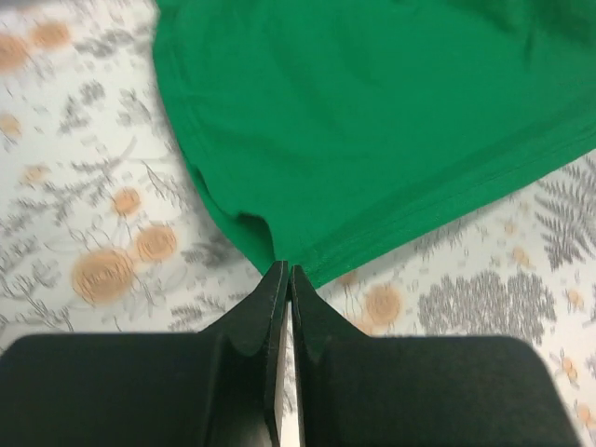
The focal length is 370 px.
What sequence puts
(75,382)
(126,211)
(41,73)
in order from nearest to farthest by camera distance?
1. (75,382)
2. (126,211)
3. (41,73)

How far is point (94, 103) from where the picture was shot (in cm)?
28.8

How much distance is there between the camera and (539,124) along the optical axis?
33.4 centimetres

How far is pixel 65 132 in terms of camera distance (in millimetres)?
276

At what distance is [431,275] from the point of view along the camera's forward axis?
298 millimetres

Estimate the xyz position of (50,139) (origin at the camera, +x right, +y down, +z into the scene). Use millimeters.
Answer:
(-181, -66, 272)

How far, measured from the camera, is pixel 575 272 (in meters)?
0.327

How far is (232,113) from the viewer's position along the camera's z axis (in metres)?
0.291

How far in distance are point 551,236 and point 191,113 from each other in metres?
0.338

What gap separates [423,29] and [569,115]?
0.160 metres

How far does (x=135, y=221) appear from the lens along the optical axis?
26.5 centimetres

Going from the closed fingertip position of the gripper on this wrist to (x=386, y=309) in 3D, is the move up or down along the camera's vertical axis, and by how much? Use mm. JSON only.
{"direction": "down", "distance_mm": 46}

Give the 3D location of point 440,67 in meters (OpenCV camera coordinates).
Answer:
(0.141, -0.150, 0.341)

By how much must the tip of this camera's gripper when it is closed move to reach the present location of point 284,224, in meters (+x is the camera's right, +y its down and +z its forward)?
(-0.003, -0.019, 0.113)

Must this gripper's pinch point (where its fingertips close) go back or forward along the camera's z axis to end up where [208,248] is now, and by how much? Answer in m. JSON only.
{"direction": "forward", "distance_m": 0.120}

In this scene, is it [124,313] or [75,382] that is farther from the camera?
[124,313]

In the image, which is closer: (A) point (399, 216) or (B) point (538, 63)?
(A) point (399, 216)

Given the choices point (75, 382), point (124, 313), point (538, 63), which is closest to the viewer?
point (75, 382)

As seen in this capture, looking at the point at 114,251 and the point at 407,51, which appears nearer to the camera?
the point at 114,251

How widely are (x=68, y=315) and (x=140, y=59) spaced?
0.703 feet

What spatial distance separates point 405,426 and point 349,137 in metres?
0.290

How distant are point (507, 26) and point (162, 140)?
36.1 cm

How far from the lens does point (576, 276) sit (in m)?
0.326

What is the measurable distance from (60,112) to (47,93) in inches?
0.80

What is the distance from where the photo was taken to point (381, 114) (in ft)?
1.029

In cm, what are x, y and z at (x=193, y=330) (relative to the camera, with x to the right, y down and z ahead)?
(-6.7, 7.1, 25.0)

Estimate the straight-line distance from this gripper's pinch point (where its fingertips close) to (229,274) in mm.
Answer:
126
